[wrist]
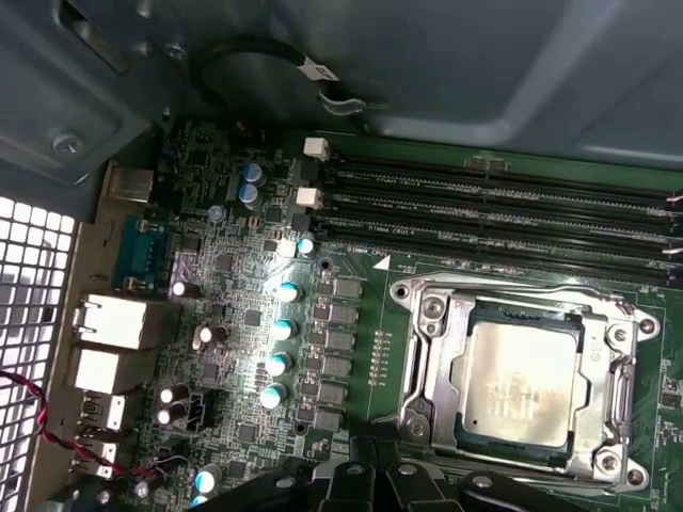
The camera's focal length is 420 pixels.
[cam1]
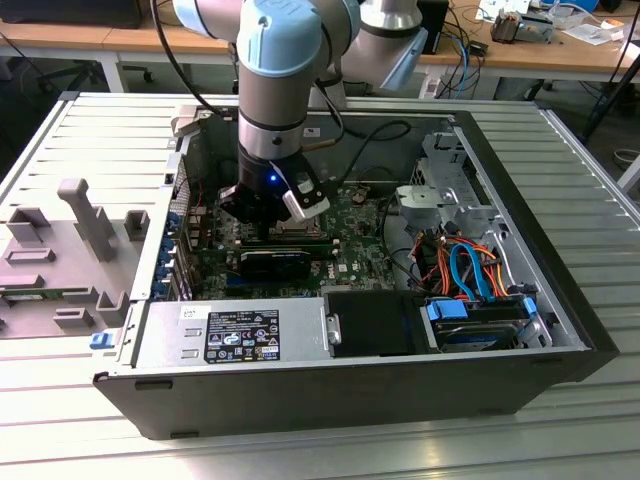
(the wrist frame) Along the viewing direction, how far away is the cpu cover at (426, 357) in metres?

0.162 m

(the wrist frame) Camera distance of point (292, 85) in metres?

0.150 m

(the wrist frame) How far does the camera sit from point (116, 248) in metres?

0.167 m

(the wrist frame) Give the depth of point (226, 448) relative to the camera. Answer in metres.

0.170 m

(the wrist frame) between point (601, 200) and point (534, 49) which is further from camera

Point (601, 200)

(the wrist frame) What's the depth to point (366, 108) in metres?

0.163 m

